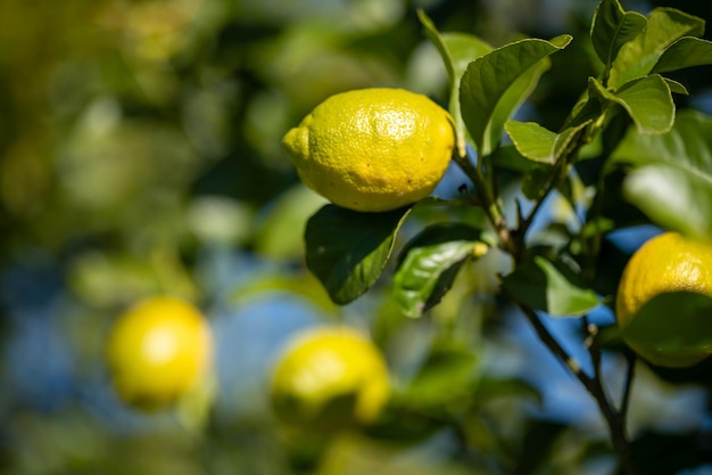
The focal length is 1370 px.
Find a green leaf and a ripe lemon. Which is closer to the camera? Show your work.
Green leaf: at (455, 65), depth ≈ 73.8 cm
Ripe lemon: at (373, 147), depth ≈ 65.2 cm
Depths: 65.2 < 73.8
Answer: ripe lemon
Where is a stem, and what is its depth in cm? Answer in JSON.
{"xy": [531, 316], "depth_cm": 70.6}
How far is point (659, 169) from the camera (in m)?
0.749
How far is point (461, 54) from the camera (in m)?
0.740
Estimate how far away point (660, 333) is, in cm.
61.6
